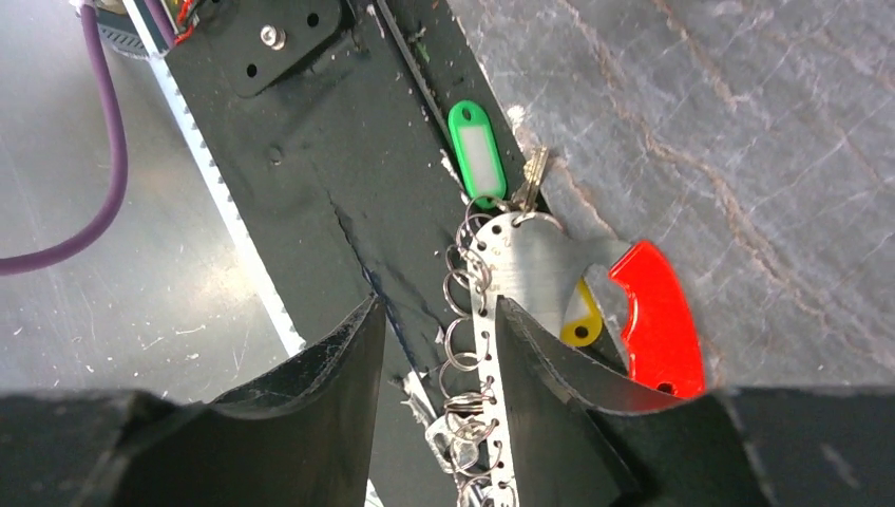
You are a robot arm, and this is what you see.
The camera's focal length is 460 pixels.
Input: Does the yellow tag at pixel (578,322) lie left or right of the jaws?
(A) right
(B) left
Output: A
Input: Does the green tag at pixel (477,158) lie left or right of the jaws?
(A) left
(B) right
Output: B
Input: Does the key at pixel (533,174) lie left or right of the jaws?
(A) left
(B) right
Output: B
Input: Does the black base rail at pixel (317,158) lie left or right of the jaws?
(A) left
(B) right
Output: A
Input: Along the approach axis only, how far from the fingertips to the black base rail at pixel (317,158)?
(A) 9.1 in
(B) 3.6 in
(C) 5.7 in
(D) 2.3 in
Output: B
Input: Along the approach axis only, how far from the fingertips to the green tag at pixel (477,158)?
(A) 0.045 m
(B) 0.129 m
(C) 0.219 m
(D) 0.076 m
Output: D
